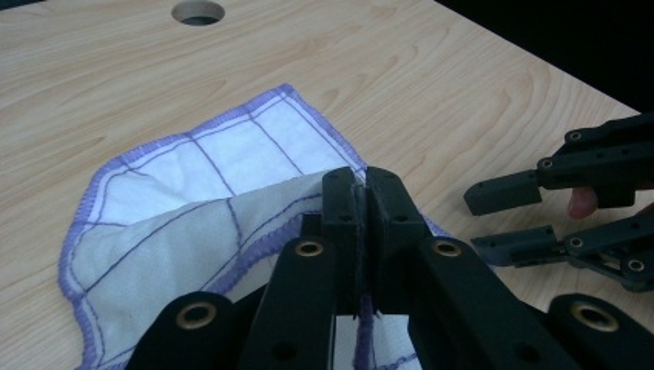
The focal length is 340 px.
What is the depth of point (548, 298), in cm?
19.6
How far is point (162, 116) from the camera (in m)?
0.242
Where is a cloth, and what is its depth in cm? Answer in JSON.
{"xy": [193, 205], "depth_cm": 18.6}
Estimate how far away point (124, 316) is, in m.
0.158
